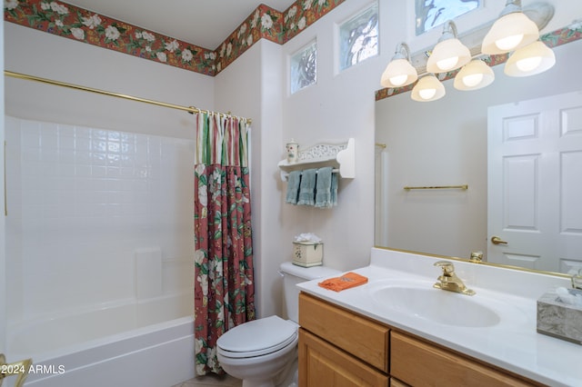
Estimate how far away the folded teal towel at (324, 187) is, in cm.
167.2
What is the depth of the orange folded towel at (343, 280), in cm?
121.1
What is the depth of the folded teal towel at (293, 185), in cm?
187.8
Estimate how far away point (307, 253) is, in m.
1.820
